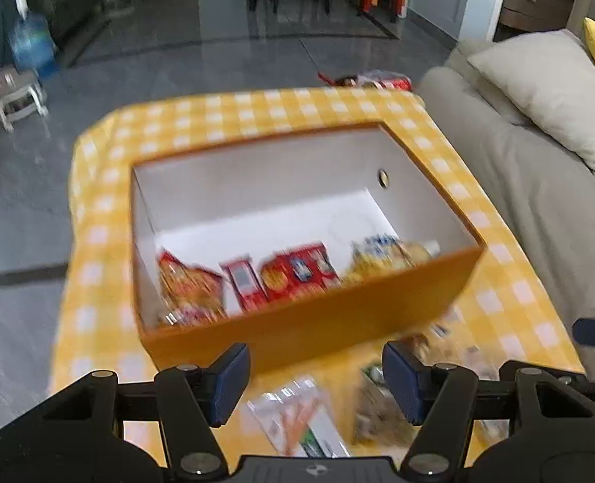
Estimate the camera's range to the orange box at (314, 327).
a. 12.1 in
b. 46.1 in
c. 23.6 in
a.
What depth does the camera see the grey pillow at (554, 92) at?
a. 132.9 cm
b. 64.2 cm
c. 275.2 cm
b.
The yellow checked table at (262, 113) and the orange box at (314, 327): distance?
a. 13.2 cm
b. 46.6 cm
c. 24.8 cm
b.
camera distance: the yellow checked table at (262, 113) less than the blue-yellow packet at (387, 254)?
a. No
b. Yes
a.
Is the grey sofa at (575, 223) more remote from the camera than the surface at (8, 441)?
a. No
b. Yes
b.
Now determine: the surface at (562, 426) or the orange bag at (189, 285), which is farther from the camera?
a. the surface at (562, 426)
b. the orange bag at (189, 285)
b.
